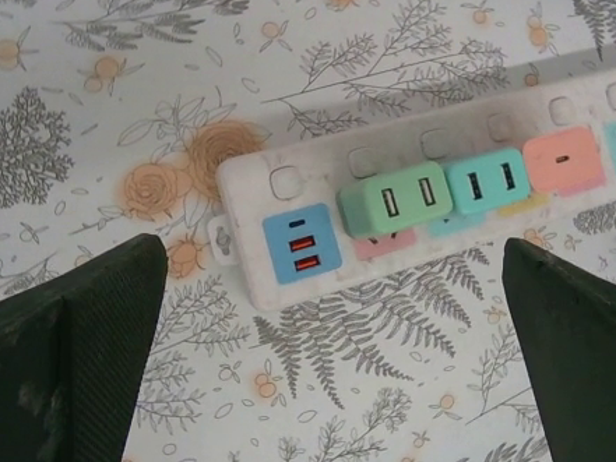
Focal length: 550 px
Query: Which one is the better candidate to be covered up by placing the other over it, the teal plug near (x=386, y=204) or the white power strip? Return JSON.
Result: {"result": "the teal plug"}
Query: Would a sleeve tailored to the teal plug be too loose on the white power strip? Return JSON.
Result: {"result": "no"}
